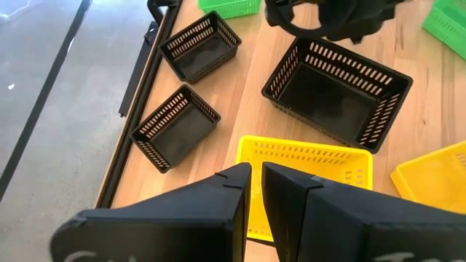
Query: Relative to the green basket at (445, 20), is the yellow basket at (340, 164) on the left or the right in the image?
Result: left
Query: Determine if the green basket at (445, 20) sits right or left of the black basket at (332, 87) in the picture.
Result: right
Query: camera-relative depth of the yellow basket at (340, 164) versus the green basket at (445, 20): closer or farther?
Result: closer
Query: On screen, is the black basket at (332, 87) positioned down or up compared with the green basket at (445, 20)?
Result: down
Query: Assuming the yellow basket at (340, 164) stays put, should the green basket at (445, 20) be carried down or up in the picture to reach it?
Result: down
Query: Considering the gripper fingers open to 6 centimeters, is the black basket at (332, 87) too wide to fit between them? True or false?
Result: true
